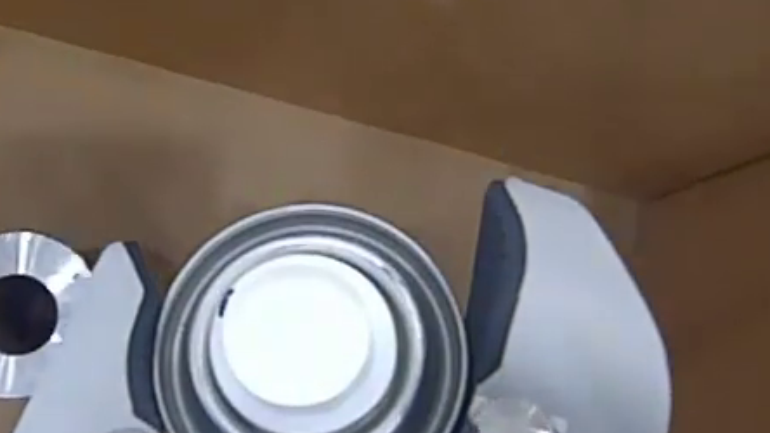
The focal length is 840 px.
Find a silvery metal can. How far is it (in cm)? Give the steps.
Position in the image: (311, 355)
Edge pixels: (155, 362), (465, 362)
Span in the image = 465 - 155 = 310 px
Actual span ≈ 3.5 cm
Distance = focal length × actual span / span in the image = 840 × 3.5 / 310 = 9.5 cm
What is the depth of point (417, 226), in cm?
25.3
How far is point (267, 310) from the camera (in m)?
0.094
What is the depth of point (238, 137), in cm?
25.1
